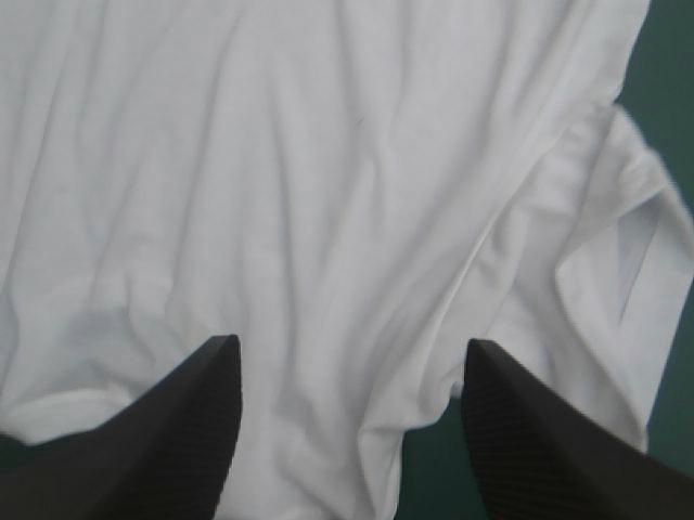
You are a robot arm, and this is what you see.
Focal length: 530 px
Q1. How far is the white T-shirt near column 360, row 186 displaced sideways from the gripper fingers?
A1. Right: 0.6 cm.

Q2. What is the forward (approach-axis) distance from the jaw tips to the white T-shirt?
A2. 19.2 cm.

